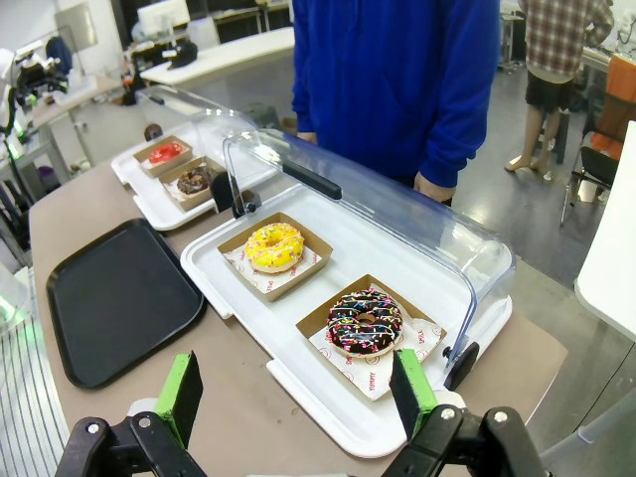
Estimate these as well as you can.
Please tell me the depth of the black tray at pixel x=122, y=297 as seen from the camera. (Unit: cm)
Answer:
I'd estimate 54.8 centimetres.
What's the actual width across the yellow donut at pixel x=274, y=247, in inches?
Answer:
3.5 inches, roughly.
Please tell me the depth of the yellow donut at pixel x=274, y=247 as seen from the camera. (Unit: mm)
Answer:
The camera is 544 millimetres from the yellow donut at pixel x=274, y=247.
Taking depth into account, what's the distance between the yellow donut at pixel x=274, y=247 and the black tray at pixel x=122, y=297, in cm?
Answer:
About 28.2 centimetres apart.
